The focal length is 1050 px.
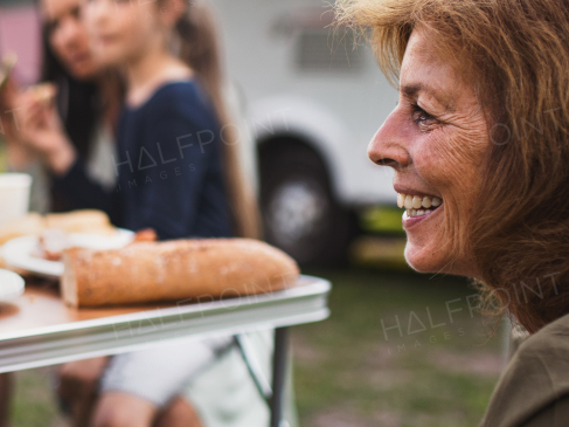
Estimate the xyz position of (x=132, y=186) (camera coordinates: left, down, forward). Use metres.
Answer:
(0.36, -0.06, 2.49)

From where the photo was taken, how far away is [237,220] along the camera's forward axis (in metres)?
2.64

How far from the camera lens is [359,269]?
25.7ft

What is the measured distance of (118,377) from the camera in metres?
2.22

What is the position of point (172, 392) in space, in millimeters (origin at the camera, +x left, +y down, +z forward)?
(238, 382, 2232)

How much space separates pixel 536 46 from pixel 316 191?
6.15m

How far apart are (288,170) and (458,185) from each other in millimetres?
6183

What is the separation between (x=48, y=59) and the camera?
3.19 m

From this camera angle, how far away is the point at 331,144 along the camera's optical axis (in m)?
6.87

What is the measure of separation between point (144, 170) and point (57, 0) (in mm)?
906

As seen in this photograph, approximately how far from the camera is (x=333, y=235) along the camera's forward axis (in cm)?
717

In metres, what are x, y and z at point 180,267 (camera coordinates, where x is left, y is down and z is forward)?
(0.17, 0.09, 1.76)

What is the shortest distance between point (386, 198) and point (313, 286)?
4.55 m

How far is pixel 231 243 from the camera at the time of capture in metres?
1.85

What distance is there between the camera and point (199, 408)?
239 cm

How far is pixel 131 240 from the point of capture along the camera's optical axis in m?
2.04

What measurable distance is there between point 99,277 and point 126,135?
3.03 feet

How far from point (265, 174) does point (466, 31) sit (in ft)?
20.9
